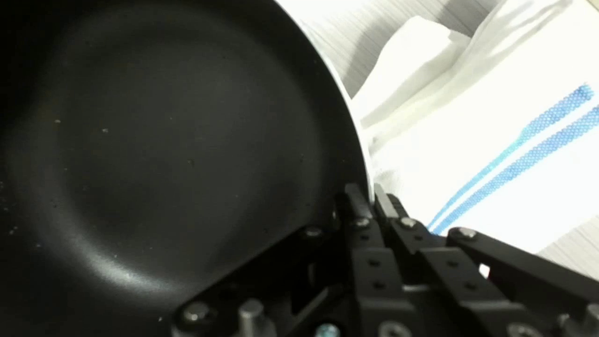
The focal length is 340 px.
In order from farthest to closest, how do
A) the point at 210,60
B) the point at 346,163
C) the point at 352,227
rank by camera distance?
the point at 210,60 → the point at 346,163 → the point at 352,227

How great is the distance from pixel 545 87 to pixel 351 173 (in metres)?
0.127

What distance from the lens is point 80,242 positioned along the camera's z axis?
0.788ft

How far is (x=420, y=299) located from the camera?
0.308 ft

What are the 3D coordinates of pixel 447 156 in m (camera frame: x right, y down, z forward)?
(0.091, -0.009, 0.214)

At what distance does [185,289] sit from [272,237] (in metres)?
0.074

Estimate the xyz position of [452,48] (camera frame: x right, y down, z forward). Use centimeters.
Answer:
(9.2, -7.3, 20.7)

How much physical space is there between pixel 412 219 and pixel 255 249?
0.133 meters

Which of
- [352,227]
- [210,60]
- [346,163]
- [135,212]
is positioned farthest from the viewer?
[135,212]

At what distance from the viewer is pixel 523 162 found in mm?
215

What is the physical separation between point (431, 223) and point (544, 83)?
0.104 metres

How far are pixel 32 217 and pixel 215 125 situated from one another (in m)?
0.138

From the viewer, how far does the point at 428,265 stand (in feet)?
0.325

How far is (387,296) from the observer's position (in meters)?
0.085

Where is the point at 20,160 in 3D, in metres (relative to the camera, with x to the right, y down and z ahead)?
(-0.185, -0.006, 0.228)

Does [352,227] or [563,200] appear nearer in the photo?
[352,227]

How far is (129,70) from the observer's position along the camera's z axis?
0.221 metres

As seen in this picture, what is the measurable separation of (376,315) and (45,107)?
247 mm

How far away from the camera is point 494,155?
0.700ft

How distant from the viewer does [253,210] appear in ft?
0.775

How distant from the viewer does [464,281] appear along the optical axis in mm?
92

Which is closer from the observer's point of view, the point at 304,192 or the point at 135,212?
the point at 304,192
